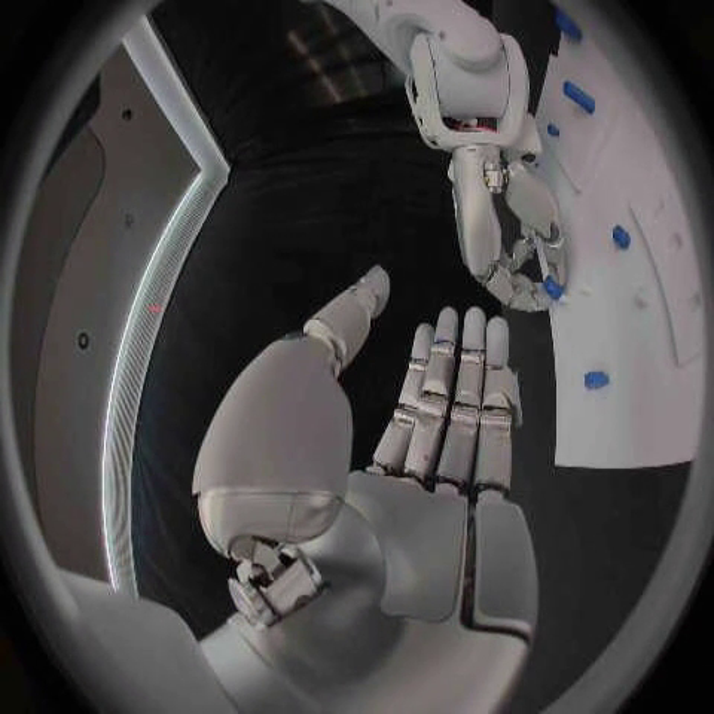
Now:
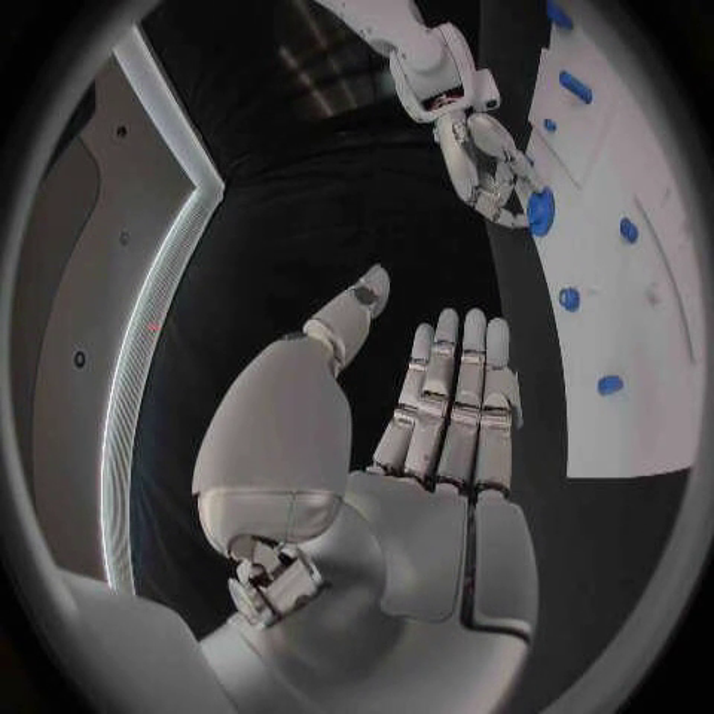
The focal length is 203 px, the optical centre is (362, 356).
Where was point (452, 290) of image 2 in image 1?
[452, 289]
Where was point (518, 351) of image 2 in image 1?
[516, 352]
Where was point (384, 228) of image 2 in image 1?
[388, 218]
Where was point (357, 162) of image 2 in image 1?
[364, 151]
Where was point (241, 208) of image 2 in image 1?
[246, 193]
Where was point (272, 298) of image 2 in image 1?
[276, 283]
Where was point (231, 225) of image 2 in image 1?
[235, 209]
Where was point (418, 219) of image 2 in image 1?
[423, 211]
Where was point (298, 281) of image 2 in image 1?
[301, 267]
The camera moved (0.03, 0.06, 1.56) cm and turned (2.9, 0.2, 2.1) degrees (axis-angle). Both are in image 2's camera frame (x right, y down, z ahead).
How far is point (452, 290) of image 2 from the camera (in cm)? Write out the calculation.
Same point in image 1: (452, 289)
Lens distortion: too large to triangulate
Estimated depth ≈ 63.3 cm
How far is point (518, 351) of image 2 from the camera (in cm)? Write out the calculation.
Same point in image 1: (516, 352)
Lens distortion: too large to triangulate
Estimated depth ≈ 30.1 cm
